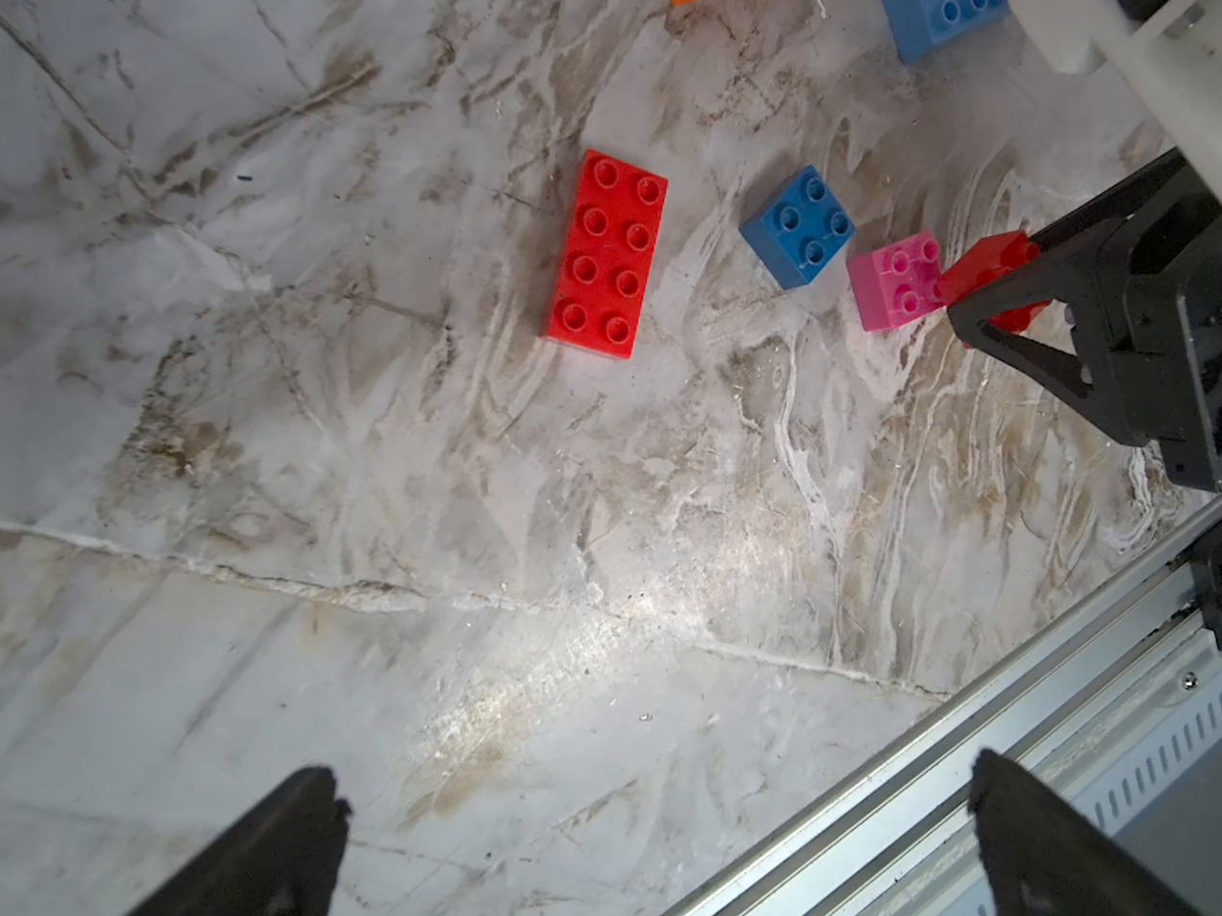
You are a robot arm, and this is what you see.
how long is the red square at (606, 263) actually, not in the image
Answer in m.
0.064
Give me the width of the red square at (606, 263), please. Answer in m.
0.031
